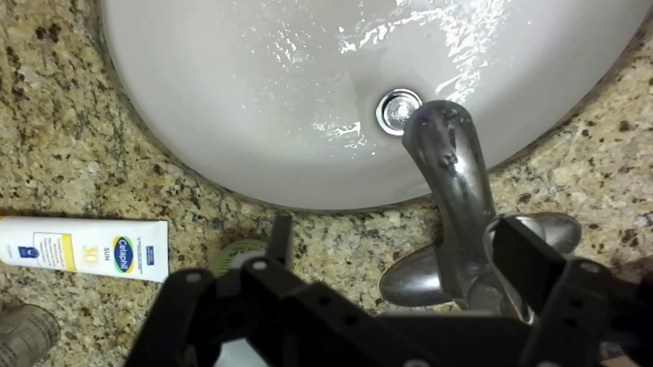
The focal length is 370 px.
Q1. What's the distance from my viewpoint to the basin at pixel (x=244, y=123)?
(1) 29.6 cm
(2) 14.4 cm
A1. 1

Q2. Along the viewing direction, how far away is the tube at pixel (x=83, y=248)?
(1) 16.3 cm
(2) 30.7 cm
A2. 2

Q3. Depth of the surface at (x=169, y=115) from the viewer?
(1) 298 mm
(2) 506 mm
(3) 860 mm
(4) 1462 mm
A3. 1

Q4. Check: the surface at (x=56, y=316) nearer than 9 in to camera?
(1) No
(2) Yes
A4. 1

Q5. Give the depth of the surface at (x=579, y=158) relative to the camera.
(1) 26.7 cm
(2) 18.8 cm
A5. 1

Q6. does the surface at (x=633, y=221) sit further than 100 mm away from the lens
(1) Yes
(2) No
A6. 1

